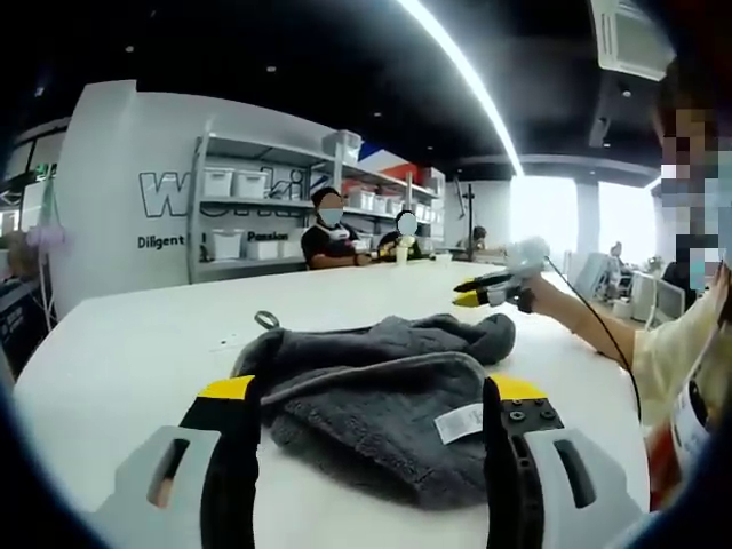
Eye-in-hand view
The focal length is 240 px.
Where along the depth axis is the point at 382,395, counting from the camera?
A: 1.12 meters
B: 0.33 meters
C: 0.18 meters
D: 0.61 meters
C

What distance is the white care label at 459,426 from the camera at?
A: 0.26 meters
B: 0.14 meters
B

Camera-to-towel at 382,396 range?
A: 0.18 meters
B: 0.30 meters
A

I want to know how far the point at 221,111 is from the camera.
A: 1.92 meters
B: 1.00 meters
A

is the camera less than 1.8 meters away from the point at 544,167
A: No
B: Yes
A

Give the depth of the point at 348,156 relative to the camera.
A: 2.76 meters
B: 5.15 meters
A

